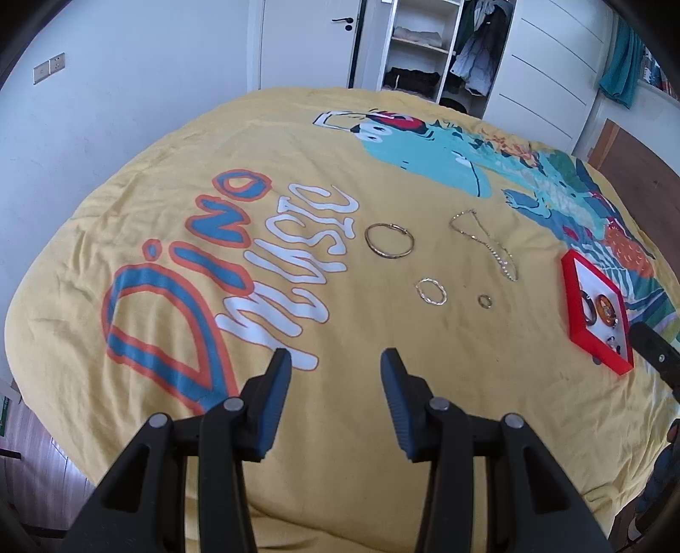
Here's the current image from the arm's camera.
The camera is separated from the spot at (450, 316) by 28.4 cm.
The spot at (495, 107) appears at a camera distance of 106.1 cm.
The spot at (256, 364) lies at roughly 21.4 cm from the camera.
In terms of distance to the camera, between the spot at (467, 236) and the spot at (342, 151) the larger belongs to the spot at (342, 151).
A string stretched from the spot at (434, 307) to the spot at (133, 156) would measure 156.4 cm.
